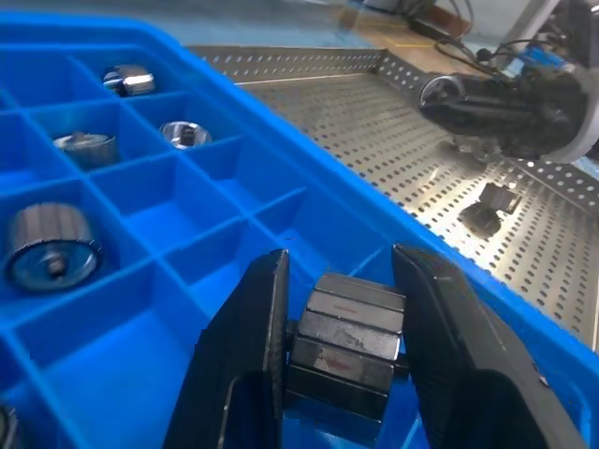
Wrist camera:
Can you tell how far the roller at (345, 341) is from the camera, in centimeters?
7.5 cm

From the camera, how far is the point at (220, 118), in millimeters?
229 mm

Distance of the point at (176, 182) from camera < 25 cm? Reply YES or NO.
YES

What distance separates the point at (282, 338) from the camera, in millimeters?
73 mm

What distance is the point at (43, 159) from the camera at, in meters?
0.172 m

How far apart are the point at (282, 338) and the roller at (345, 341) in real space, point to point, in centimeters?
1.3 cm

